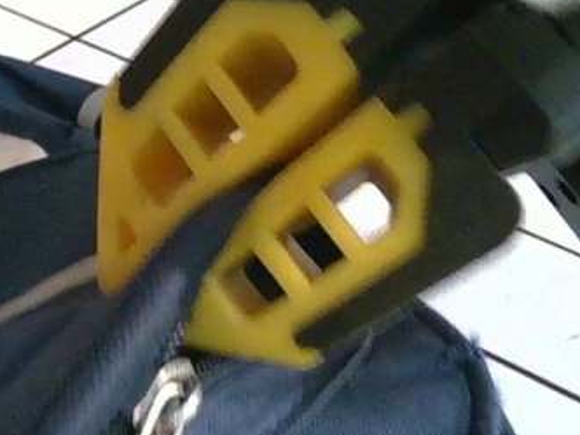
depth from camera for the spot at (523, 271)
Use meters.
I'd estimate 0.380 metres.
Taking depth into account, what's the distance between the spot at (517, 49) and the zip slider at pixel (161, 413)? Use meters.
About 0.066 metres, straight-line.
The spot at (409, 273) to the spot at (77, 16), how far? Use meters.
Approximately 0.493 metres.
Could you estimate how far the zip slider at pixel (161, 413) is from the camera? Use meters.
I'd say 0.094 metres.
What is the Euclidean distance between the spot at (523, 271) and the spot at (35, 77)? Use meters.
It comes to 0.270 metres.
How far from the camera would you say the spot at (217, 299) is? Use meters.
0.111 metres from the camera.
